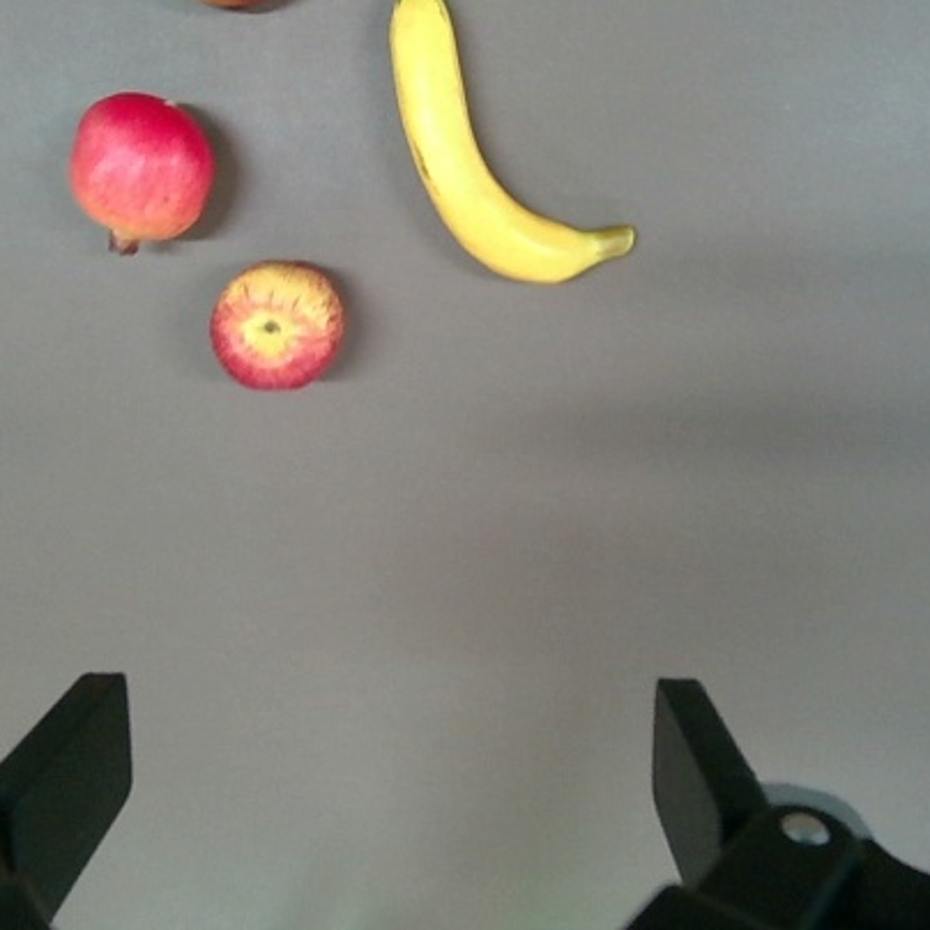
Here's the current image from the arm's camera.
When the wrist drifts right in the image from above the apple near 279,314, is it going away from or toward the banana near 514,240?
Toward
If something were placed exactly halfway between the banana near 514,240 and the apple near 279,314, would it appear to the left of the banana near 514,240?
Yes
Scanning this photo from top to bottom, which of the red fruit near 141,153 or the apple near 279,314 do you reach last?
The apple
